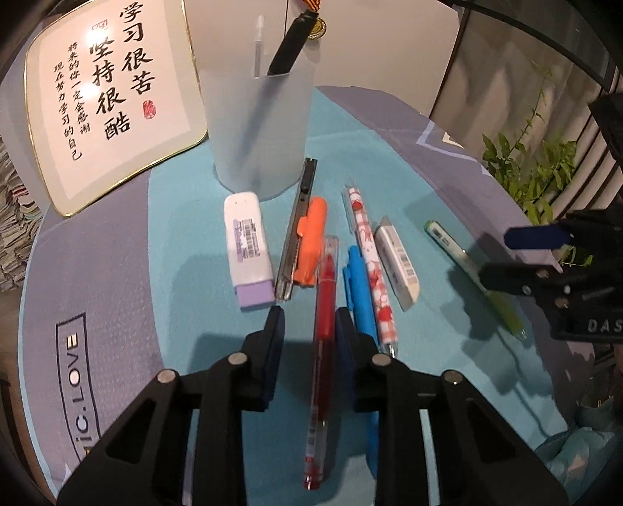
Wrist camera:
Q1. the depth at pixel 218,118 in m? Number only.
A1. 0.123

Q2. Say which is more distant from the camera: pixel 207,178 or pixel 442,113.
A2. pixel 442,113

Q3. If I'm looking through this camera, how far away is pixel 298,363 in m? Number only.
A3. 0.116

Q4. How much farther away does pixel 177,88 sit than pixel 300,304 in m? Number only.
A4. 0.031

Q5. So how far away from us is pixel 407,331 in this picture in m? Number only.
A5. 0.130

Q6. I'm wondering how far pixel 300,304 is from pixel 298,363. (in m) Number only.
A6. 0.034

